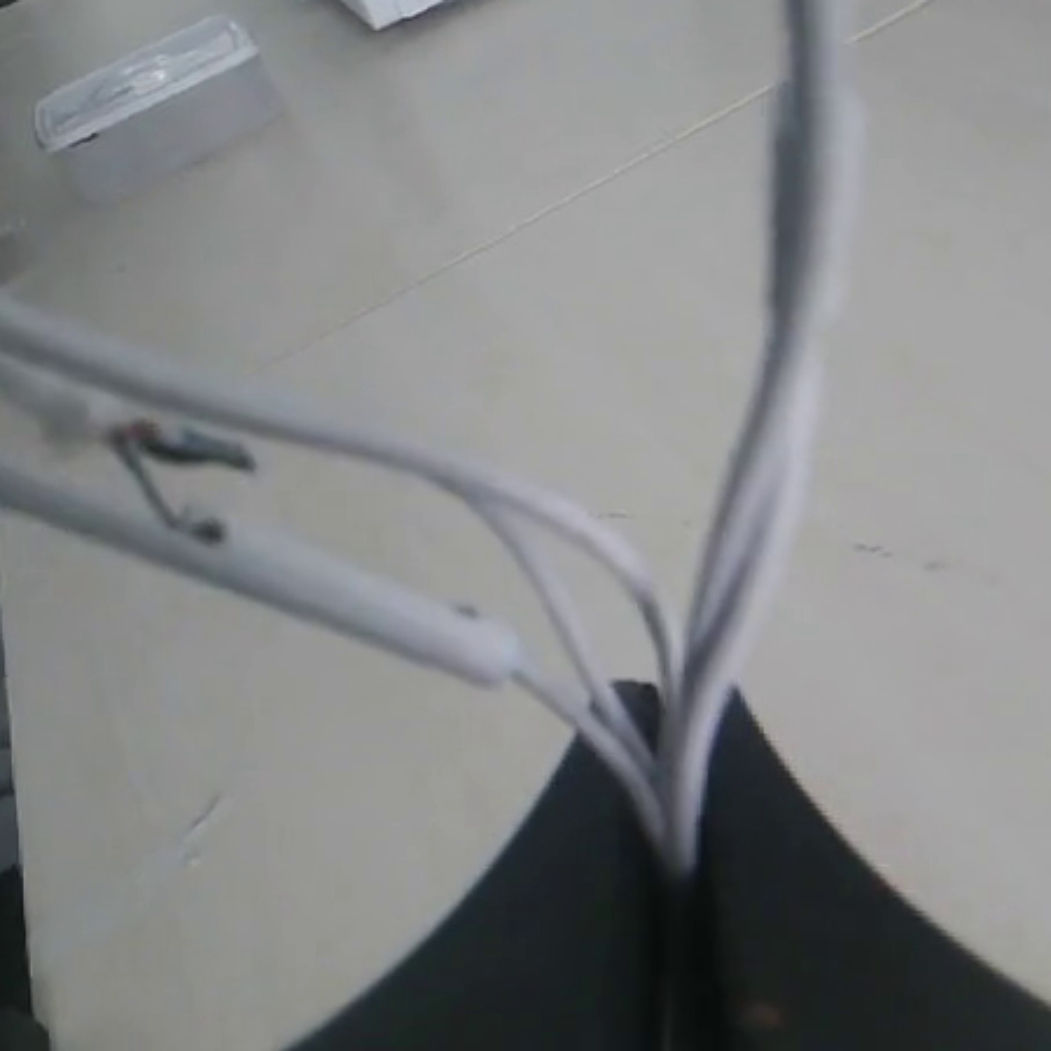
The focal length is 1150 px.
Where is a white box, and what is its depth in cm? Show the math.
Position in the image: (155, 110)
Endpoints: (62, 156), (260, 62)
Size in the image = sqrt((260 - 62)**2 + (156 - 62)**2) = 219 px
Real size ~ 17.0 cm
Depth = focal length * real size / size in the image = 1150 * 17.0 / 219 = 89.3 cm
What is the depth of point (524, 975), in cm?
6.9
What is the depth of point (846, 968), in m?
0.068
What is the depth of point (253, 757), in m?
0.470
